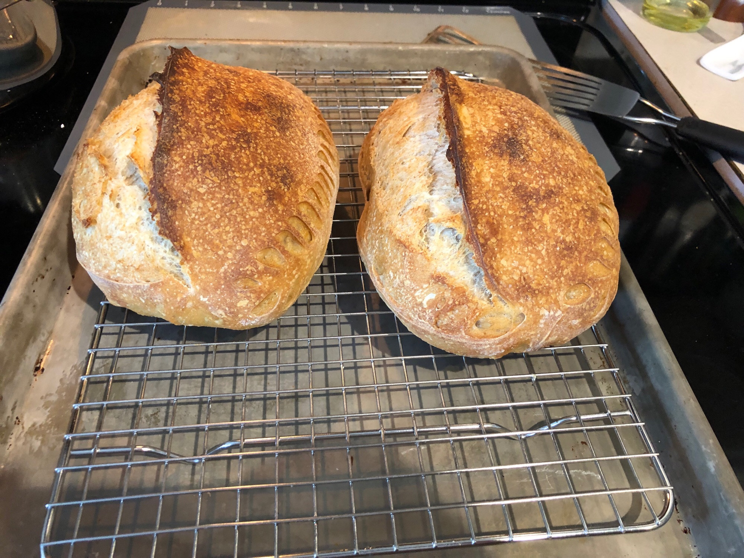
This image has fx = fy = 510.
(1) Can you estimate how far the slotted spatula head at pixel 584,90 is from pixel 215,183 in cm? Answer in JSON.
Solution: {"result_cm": 38}
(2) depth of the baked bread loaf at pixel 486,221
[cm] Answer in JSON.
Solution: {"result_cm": 31}
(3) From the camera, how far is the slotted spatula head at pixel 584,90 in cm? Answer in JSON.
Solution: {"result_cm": 50}
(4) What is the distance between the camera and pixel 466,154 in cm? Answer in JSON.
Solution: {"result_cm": 33}
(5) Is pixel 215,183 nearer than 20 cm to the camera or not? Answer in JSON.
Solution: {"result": false}
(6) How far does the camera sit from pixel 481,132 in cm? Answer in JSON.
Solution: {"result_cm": 35}
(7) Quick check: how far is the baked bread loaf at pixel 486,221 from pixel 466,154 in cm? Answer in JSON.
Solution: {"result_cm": 5}
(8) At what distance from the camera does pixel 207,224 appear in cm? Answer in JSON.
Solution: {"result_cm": 31}
